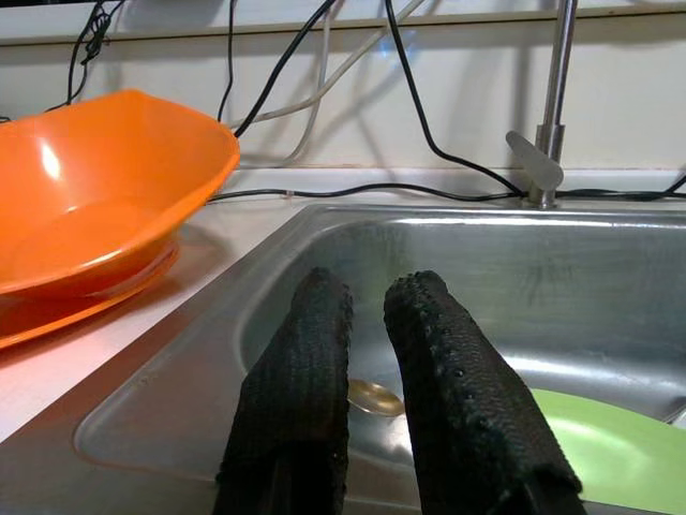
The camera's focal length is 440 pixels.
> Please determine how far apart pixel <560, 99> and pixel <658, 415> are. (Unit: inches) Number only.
12.9
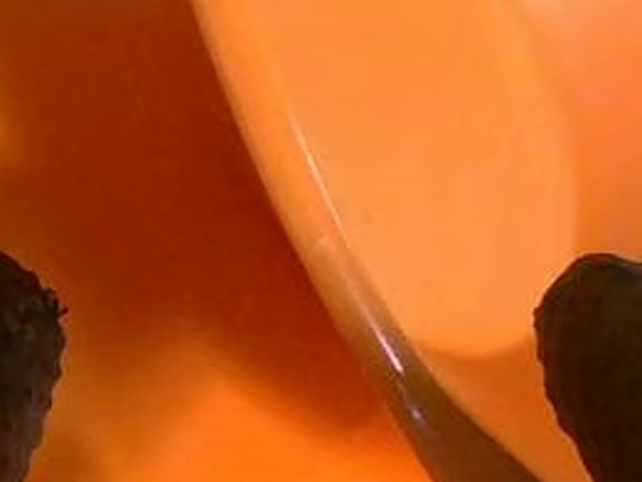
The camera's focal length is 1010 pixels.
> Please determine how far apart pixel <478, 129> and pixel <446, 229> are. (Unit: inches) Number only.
0.9
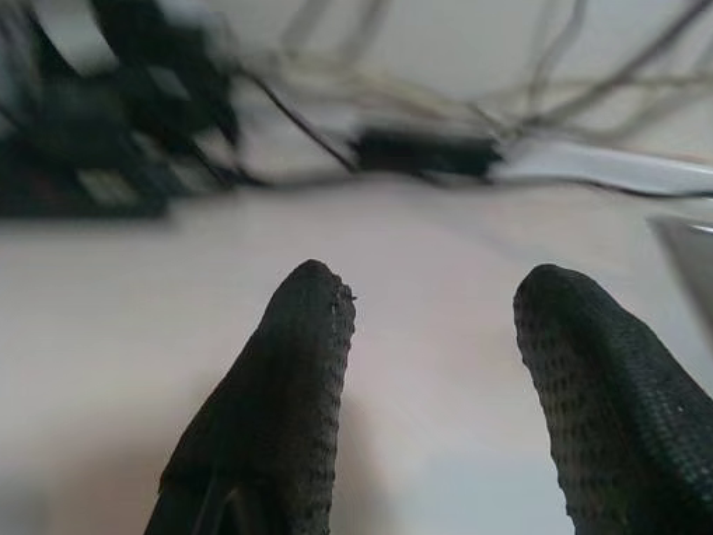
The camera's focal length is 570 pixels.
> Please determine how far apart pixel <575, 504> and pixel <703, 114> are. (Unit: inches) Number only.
21.4
